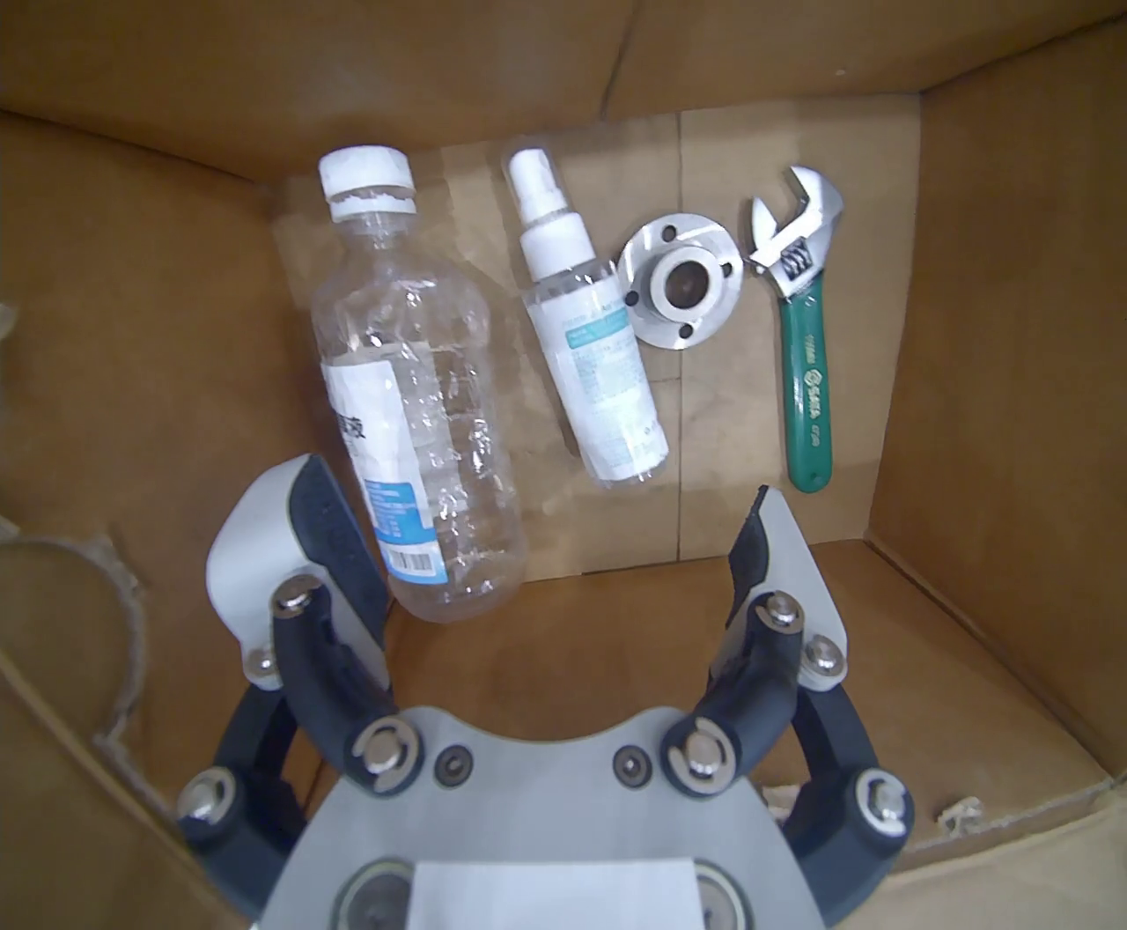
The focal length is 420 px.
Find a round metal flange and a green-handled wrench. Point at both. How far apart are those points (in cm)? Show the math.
Round metal flange: pixel (682, 266), depth: about 17.3 cm
Green-handled wrench: pixel (792, 253), depth: about 17.9 cm
Difference in the image plane: about 5.2 cm
Depth difference = 17.9 - 17.3 = 0.6 cm
Total distance = sqrt(difference in the image plane^2 + depth difference^2) = sqrt(5.2^2 + 0.6^2) = 5.2 cm
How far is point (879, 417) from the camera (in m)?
0.219
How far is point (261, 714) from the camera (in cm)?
7.4
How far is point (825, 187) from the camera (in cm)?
16.9
